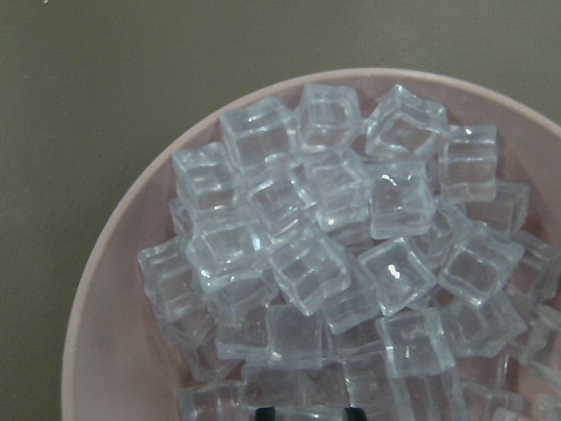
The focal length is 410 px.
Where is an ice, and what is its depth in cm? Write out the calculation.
Pixel: (328, 111)
Edges: (297, 119), (360, 112)
Size in pixels = sqrt((360 - 297)^2 + (119 - 112)^2) = 63 px
Physical size: about 2.4 cm
Distance from the camera = focal length * physical size / size in pixels = 410 * 2.4 / 63 = 15.6 cm
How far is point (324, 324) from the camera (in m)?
0.168
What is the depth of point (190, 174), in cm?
14.4
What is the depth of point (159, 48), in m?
0.274
